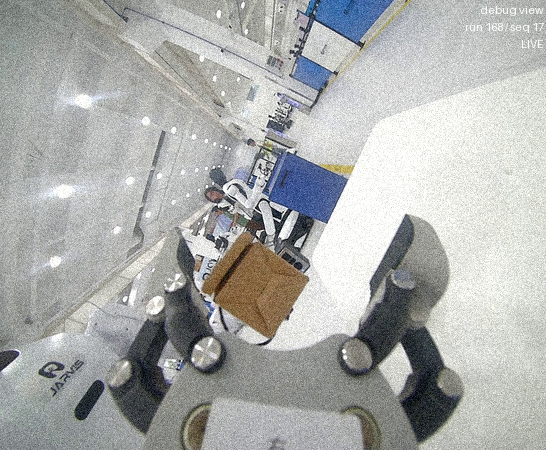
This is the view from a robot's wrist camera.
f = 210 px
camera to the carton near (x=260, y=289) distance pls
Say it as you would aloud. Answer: twenty-four centimetres
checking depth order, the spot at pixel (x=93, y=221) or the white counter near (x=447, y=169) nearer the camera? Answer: the white counter near (x=447, y=169)
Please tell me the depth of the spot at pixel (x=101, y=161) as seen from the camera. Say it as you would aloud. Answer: three hundred ninety-six centimetres
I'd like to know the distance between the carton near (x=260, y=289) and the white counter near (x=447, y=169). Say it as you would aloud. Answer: forty-three centimetres
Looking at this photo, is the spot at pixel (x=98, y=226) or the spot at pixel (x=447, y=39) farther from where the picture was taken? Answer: the spot at pixel (x=98, y=226)
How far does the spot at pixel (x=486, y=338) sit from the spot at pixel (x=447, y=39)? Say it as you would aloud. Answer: two hundred forty-seven centimetres
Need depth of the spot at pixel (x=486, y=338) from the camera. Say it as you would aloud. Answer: twenty-five centimetres
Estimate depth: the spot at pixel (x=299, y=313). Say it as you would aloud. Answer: two hundred thirty-six centimetres
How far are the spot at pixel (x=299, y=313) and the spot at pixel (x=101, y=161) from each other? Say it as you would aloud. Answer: four hundred eighty centimetres
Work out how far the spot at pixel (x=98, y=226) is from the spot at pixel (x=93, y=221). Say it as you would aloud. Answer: twenty-three centimetres
